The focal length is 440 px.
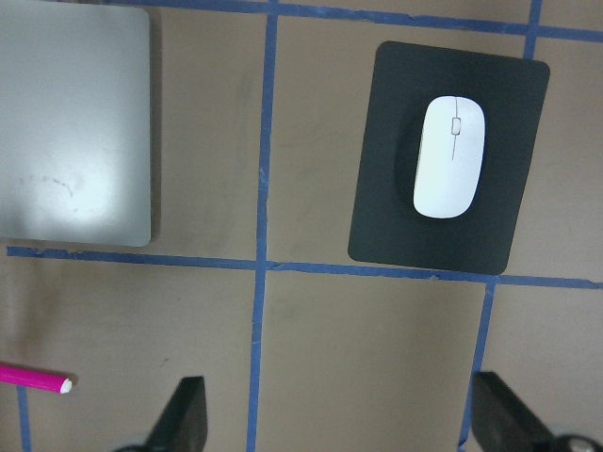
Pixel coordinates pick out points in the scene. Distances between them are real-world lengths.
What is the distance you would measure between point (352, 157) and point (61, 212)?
281 millimetres

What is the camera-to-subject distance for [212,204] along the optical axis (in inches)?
16.72

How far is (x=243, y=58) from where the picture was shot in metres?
0.396

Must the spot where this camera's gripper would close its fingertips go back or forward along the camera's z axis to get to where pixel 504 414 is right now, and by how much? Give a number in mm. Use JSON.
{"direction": "back", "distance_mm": 40}

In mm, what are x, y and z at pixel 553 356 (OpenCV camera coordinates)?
(270, 141, 472)

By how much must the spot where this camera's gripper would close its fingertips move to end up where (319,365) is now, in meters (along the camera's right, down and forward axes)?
(0.006, 0.091, 0.306)

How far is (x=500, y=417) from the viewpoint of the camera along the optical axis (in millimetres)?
123

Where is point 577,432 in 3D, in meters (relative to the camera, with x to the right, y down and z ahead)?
(0.311, 0.235, 0.494)

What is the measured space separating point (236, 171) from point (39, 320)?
0.256 metres

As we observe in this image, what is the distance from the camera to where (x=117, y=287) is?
0.440m

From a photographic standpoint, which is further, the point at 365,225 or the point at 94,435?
the point at 94,435

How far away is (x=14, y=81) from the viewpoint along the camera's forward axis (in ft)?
1.270

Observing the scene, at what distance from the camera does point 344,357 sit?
0.465 metres

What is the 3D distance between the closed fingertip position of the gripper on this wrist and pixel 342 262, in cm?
28.4

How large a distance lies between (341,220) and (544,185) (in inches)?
7.96

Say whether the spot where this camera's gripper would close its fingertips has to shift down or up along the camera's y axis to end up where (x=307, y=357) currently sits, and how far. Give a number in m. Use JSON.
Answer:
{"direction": "down", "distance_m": 0.081}

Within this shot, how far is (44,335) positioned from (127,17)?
0.324 meters

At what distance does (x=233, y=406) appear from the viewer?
474mm

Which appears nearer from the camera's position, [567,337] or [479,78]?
[479,78]

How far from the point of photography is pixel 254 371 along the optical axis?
1.528ft

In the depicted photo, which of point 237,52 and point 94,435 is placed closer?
point 237,52

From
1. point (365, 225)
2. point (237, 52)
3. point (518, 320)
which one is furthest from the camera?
point (518, 320)

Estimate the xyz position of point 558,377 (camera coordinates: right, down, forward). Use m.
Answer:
(0.279, 0.166, 0.478)

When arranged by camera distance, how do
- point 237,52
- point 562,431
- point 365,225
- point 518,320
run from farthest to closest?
point 562,431 → point 518,320 → point 365,225 → point 237,52

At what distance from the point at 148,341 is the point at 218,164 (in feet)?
0.653

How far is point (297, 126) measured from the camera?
1.347ft

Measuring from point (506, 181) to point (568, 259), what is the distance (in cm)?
10.9
